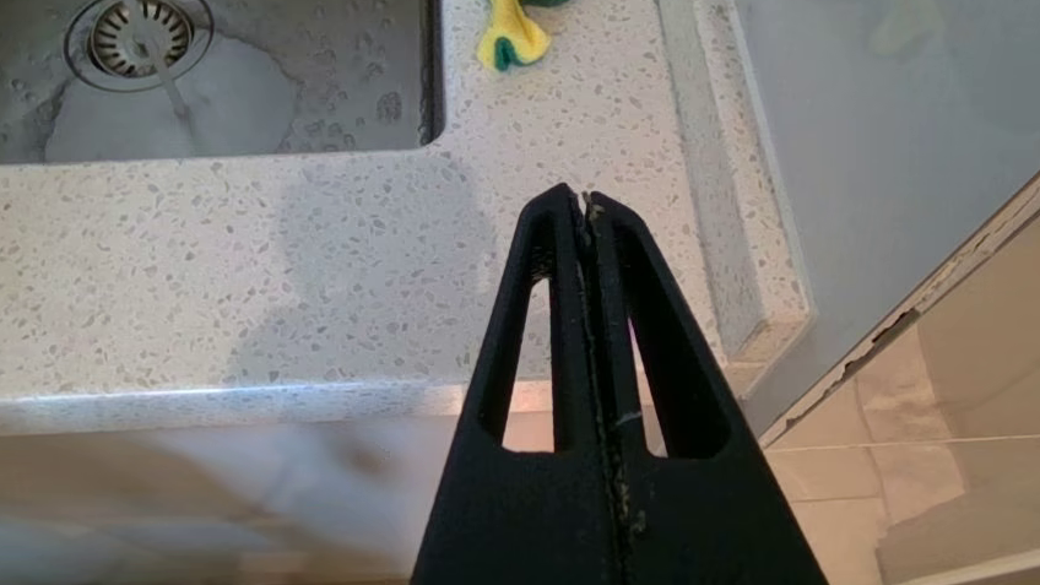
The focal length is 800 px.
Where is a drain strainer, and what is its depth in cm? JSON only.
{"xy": [107, 54], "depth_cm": 64.1}
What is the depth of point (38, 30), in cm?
65.1
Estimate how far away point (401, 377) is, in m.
0.29
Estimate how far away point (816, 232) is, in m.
0.26
